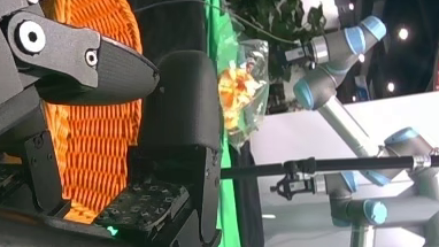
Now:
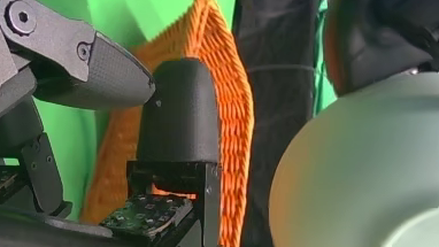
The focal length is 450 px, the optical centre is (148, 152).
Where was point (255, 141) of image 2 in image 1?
hidden
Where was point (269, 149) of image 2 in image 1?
hidden
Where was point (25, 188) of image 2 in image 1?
on the gripper
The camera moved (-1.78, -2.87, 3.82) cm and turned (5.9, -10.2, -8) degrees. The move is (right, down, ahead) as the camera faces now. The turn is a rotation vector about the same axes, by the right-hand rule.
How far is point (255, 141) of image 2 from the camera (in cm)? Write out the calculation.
Same point in image 1: hidden, so can't triangulate
Depth by eye ≈ 104.9 cm
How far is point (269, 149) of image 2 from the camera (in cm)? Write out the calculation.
Same point in image 1: hidden, so can't triangulate
Depth by eye ≈ 102.6 cm
